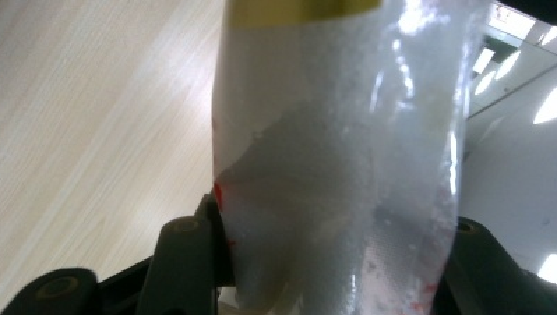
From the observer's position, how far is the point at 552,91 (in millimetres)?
1697

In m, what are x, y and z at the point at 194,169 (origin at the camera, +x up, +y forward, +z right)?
(-0.013, 0.321, -0.089)

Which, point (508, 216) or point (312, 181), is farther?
point (508, 216)

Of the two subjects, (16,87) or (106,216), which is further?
(106,216)

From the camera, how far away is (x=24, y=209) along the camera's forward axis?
0.205 m

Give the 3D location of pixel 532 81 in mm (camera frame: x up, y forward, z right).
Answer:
(466, 1847, 1554)

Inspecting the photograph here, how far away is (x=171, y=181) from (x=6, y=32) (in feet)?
0.627

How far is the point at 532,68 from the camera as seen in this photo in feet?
6.141

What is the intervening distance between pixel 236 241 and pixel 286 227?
0.014 m

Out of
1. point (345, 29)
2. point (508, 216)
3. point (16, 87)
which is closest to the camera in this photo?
point (345, 29)

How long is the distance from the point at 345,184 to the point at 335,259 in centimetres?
1.7

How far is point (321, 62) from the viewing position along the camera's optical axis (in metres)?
0.063

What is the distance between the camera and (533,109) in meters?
1.756

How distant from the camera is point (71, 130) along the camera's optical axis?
0.202 meters

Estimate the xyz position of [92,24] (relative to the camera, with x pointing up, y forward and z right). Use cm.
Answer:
(7.7, 17.3, -10.7)

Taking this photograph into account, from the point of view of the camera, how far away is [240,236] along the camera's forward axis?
0.246ft

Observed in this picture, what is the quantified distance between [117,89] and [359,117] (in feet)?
0.677

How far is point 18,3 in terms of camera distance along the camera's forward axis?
0.137m

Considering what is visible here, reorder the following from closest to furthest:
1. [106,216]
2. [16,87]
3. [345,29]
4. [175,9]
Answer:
1. [345,29]
2. [16,87]
3. [175,9]
4. [106,216]

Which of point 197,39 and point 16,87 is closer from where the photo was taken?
point 16,87

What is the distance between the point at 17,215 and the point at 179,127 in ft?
0.461

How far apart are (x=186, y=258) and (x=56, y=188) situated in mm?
210

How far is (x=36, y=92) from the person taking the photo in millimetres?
167
